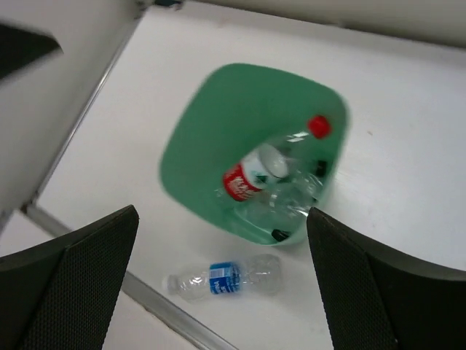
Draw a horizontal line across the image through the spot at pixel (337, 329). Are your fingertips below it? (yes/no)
No.
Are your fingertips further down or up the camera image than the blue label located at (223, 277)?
Up.
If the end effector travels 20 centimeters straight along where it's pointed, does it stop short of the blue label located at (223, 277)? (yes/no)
No.
